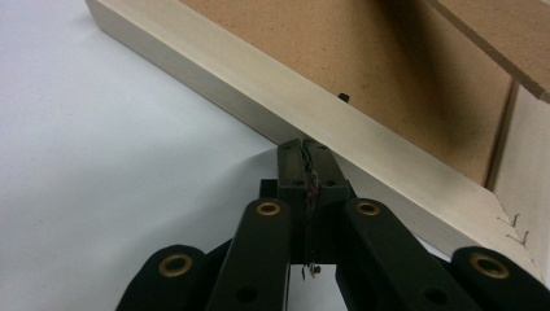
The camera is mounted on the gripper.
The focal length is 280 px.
Which is nearer to the camera, would you say: the surface at <61, 287> or the surface at <114, 126>?
the surface at <61, 287>

